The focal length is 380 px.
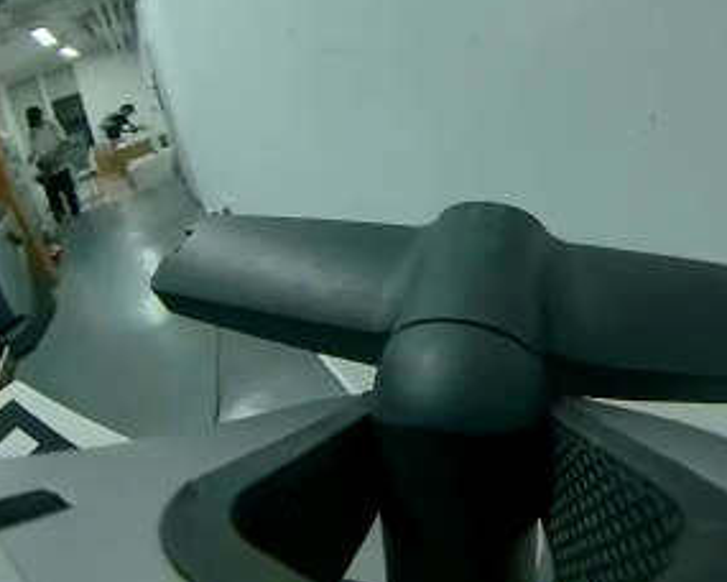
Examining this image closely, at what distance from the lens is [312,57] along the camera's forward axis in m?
0.415

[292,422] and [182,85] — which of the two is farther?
[182,85]

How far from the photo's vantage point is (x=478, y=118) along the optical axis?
0.777ft

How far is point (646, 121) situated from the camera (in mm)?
137

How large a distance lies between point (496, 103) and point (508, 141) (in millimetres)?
27

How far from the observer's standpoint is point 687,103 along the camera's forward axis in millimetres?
116

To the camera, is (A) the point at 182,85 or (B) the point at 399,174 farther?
(A) the point at 182,85

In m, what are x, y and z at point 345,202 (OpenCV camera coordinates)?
(-0.026, -0.114, 0.504)

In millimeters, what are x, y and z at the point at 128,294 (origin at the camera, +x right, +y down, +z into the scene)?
(-1203, 59, 1958)

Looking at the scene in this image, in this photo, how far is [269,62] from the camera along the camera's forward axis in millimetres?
543

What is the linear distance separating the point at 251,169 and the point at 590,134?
840mm

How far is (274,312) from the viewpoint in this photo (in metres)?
0.122

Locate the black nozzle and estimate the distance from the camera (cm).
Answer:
(491, 307), 9.4 cm

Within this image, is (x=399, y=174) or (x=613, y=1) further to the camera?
(x=399, y=174)

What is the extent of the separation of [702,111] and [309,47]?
425mm

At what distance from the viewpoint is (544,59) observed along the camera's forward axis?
16.8 cm

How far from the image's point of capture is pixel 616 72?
0.451 feet

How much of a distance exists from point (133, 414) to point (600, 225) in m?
1.710
